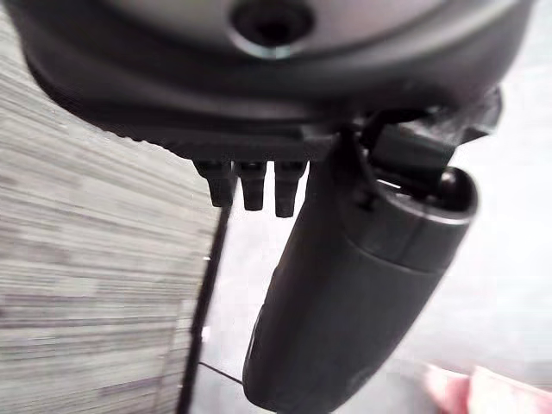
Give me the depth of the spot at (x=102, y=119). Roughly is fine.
Somewhere near 0.06 metres.
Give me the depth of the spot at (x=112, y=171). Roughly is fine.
Somewhere near 0.60 metres.
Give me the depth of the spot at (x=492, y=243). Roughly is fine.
Somewhere near 0.46 metres.
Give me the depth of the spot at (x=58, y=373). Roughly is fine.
Somewhere near 0.53 metres.
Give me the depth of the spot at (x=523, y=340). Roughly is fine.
Somewhere near 0.41 metres.
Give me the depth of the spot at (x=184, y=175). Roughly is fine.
Somewhere near 0.76 metres.
